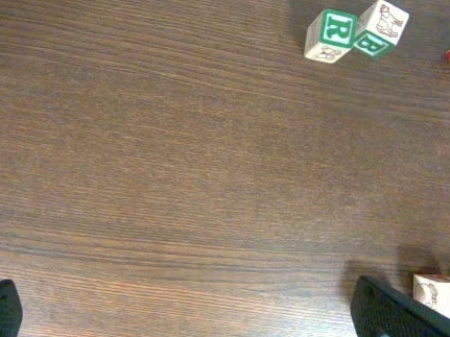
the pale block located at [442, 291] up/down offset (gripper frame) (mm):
down: 130
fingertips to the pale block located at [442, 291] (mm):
277
